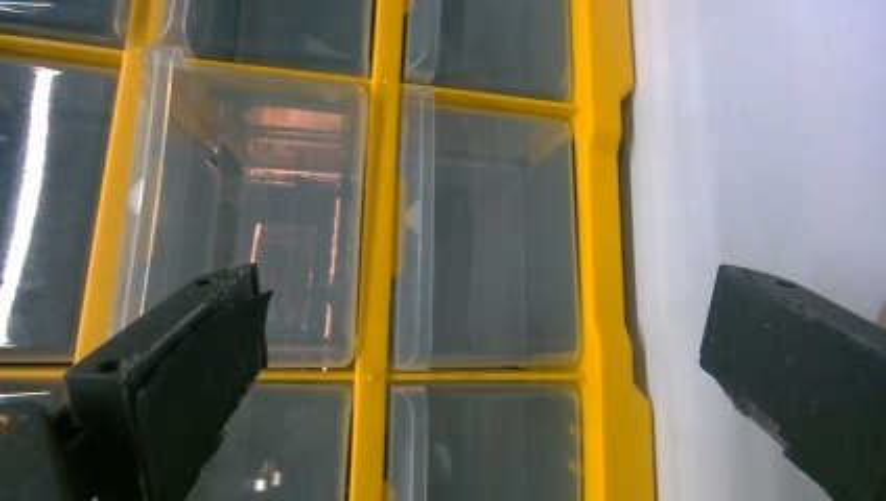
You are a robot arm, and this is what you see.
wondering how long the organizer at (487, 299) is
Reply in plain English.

4.4in or so.

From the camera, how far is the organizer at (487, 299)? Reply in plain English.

I'd say 7.5in.

